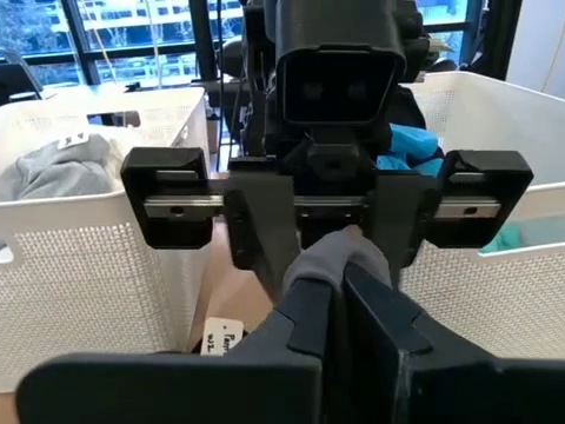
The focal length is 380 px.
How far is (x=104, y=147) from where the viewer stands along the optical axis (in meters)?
0.465

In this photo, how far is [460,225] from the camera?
19.7 centimetres

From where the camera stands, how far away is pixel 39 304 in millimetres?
318

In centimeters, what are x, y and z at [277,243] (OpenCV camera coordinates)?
(-0.2, 1.2, 15.1)

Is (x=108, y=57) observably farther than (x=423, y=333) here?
Yes

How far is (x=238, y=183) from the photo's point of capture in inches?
6.31

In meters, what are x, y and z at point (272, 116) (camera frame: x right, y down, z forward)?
(-0.005, -0.047, 0.187)

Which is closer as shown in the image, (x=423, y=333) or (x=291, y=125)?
(x=423, y=333)

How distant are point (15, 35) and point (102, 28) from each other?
0.680 meters

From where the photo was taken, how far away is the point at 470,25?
307.6 cm

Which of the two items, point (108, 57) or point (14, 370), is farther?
point (108, 57)

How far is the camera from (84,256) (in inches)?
11.52

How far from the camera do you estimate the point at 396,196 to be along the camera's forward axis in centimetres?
16.1

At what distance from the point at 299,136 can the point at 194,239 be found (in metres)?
0.078

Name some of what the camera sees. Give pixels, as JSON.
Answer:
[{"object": "garment", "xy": [346, 240]}]

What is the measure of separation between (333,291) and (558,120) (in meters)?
0.421

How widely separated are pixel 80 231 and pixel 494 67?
1.935 ft

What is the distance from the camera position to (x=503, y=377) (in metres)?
0.033
